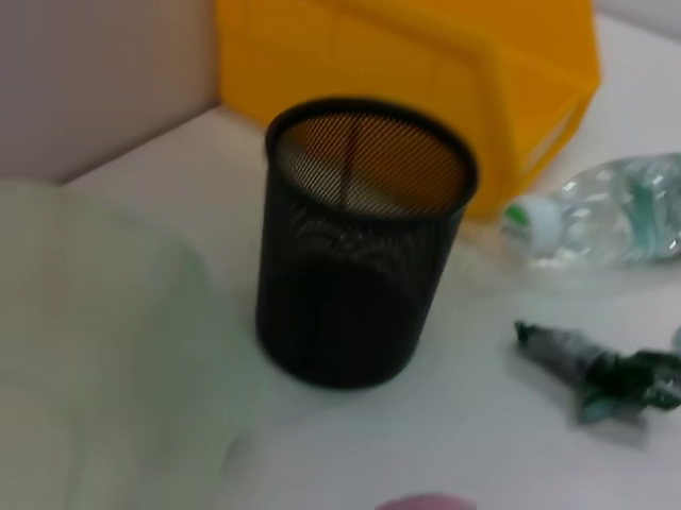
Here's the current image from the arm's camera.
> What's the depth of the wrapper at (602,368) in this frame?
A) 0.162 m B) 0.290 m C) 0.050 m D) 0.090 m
B
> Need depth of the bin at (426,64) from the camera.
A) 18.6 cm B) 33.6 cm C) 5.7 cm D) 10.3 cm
B
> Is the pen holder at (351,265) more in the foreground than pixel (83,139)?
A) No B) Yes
B
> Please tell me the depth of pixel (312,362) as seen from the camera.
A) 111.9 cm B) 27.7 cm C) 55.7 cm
B
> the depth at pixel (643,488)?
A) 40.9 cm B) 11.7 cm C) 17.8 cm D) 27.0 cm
D
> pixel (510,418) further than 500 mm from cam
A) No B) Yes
A
